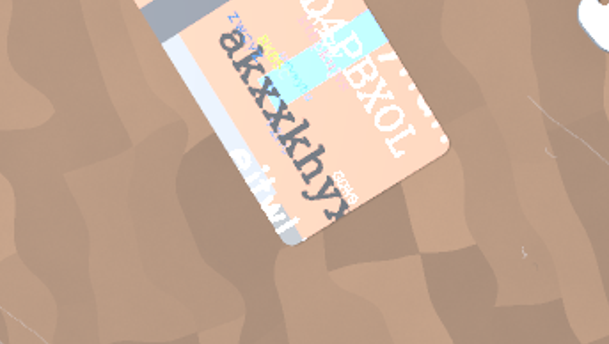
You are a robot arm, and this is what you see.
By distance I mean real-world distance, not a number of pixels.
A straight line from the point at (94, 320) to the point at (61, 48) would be 7.7 cm long.
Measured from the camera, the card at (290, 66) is 34.5 cm away.
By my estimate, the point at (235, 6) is 34.7 cm from the camera.
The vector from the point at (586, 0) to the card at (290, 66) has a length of 8.3 cm.
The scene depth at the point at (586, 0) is 33.8 cm.
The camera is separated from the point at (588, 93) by 34.1 cm.
